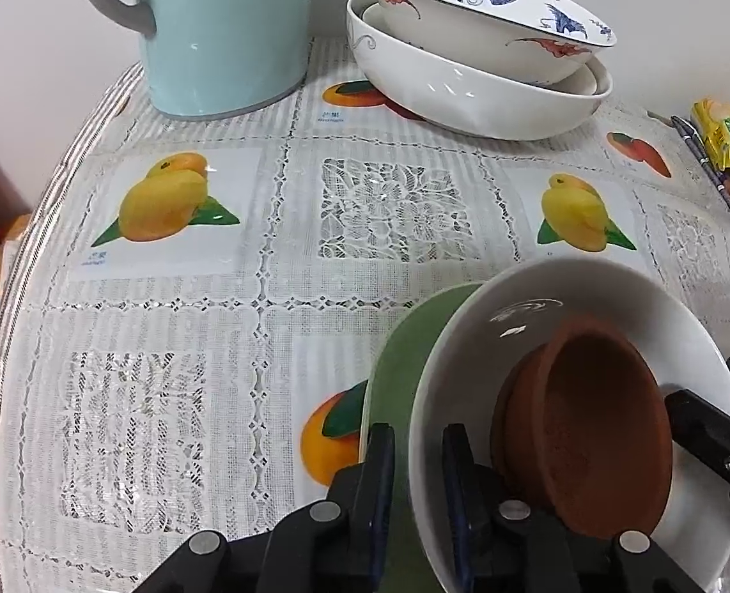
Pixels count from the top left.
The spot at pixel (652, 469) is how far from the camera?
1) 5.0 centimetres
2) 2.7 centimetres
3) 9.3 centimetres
3
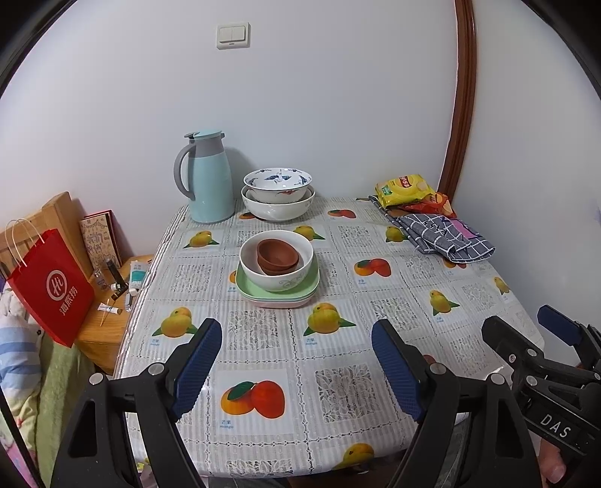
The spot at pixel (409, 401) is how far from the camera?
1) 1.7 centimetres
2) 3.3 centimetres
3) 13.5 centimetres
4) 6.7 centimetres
4
